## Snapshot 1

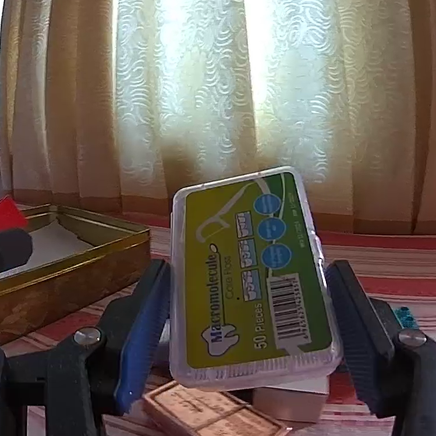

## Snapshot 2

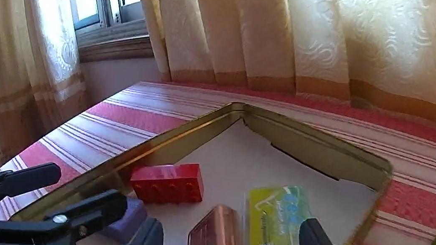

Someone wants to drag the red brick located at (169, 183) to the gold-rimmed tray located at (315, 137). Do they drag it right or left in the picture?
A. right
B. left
A
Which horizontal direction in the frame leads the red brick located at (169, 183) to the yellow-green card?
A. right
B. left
A
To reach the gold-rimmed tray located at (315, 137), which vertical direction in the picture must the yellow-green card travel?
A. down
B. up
B
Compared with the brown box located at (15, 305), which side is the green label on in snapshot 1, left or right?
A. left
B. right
B
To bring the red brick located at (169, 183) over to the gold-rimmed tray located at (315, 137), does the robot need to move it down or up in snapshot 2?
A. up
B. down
A
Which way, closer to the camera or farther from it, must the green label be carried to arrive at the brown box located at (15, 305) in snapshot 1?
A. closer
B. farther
B
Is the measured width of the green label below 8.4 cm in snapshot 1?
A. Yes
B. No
A
